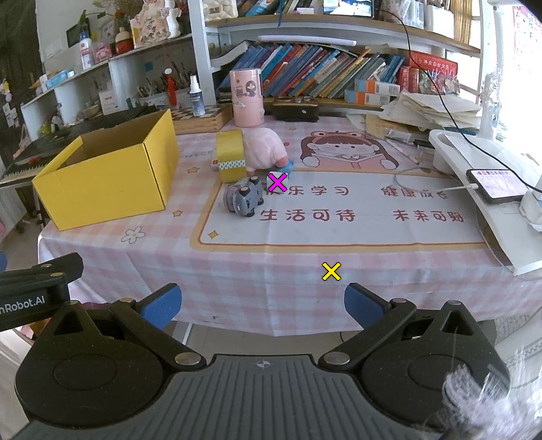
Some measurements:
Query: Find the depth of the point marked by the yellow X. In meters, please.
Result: 0.282 m
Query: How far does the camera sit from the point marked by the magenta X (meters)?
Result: 0.383 m
